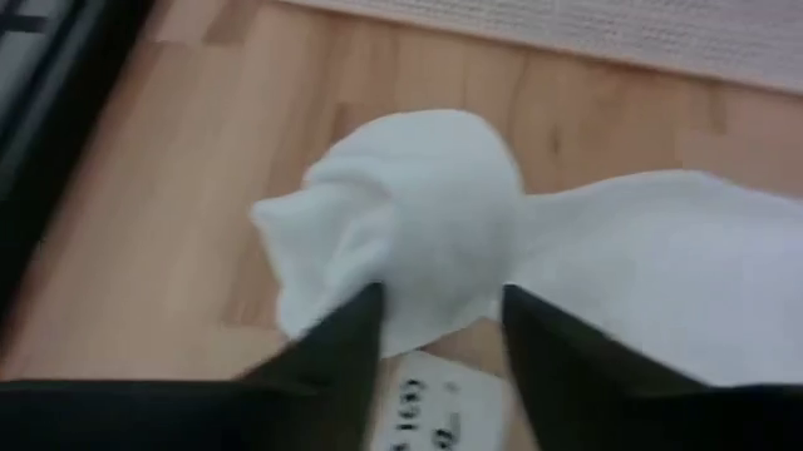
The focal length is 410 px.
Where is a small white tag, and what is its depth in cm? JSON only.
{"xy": [447, 401], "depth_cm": 12.2}
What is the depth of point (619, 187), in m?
0.137
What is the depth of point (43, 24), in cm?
16.0
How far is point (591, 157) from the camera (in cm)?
15.5
